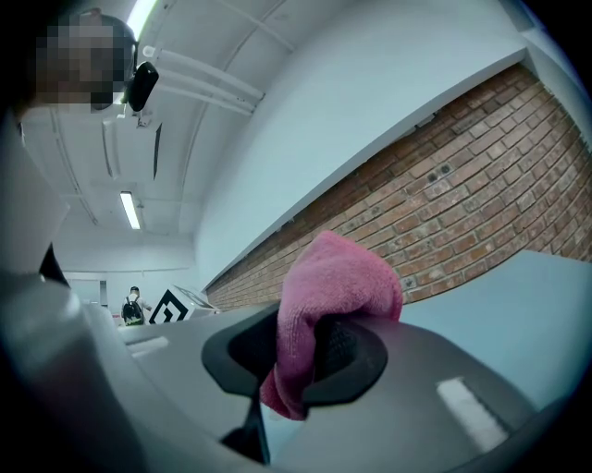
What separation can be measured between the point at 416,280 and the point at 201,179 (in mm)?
3145

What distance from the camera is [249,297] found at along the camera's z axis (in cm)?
142.8

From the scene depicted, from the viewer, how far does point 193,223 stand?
10.709 ft

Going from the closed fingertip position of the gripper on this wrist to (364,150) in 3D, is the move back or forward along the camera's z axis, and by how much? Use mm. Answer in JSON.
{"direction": "forward", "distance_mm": 399}

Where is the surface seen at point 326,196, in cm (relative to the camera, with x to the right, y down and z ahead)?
(15.9, -21.2, 77.6)

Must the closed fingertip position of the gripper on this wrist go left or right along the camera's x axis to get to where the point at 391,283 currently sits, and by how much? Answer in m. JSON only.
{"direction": "right", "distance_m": 0.071}

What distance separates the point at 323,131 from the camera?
631mm

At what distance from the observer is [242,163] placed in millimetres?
1283

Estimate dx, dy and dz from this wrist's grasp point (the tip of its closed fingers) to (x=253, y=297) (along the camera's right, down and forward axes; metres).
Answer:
(-0.461, 0.632, 1.247)

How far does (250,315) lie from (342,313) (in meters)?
0.056

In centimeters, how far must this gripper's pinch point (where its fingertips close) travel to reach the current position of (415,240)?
60.8

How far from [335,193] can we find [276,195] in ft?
1.235

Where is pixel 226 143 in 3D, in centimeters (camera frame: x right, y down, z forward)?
(-110.7, -137.5, 178.1)

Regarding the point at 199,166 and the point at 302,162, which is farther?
the point at 199,166

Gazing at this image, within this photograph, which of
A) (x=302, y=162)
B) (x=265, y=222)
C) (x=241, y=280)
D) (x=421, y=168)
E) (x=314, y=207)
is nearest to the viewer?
(x=421, y=168)

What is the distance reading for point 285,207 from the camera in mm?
815

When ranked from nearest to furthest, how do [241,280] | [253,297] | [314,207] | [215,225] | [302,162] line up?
[302,162] → [314,207] → [253,297] → [241,280] → [215,225]

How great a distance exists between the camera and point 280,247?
3.441 feet

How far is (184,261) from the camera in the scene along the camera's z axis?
3.272m

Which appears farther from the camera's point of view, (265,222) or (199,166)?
(199,166)

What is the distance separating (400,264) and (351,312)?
594mm

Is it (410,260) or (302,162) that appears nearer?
(410,260)

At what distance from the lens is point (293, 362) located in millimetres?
75

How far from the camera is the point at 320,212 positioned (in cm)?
80.4

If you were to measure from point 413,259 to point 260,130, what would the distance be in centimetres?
146.7

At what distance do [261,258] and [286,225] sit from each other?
444 mm

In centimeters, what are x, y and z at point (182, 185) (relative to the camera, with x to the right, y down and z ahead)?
(-229.4, -95.2, 221.7)
